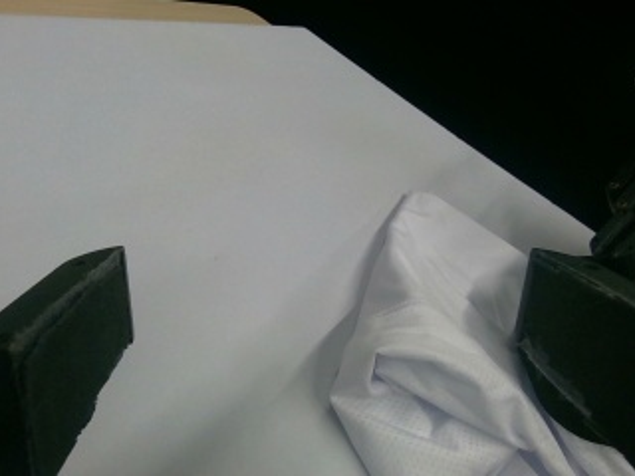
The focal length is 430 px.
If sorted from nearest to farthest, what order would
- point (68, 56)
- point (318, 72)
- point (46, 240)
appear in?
point (46, 240) → point (68, 56) → point (318, 72)

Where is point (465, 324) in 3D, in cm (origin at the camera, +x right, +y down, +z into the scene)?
(8.7, 5.1, 26.3)

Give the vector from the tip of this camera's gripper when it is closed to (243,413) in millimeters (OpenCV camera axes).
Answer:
(-30, 60, 48)

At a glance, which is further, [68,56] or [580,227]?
[580,227]

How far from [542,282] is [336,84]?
412 millimetres

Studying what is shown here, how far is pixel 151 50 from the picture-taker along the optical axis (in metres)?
0.34

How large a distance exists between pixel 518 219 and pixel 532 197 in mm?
77

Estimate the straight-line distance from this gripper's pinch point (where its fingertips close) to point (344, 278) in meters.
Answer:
0.13

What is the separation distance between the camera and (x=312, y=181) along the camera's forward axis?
30.2cm

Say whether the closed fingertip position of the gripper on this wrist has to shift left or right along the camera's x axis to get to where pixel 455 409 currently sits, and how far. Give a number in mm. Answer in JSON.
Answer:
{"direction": "right", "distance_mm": 52}

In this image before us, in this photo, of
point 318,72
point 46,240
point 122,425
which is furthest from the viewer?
point 318,72

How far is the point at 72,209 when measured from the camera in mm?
189

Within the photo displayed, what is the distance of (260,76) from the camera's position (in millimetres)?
393

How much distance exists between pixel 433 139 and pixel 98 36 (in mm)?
334

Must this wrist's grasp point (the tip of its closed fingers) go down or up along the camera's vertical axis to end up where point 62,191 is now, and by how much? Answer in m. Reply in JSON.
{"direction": "up", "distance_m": 0.029}

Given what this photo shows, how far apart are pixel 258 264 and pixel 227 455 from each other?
0.315 ft

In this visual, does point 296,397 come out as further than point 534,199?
No

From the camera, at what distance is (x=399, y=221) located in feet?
1.00

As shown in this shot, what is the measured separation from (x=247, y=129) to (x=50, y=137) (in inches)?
5.25

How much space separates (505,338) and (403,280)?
0.09 meters

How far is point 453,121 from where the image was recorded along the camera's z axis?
0.67 m

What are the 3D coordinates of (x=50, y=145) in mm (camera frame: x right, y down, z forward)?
(-138, -48, 211)

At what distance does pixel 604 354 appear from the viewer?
76 millimetres

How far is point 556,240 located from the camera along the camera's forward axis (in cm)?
41.7

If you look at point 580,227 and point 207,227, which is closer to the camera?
point 207,227

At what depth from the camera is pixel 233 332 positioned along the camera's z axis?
18.5 centimetres

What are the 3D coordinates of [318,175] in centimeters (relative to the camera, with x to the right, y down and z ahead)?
(0.0, -4.5, 31.0)
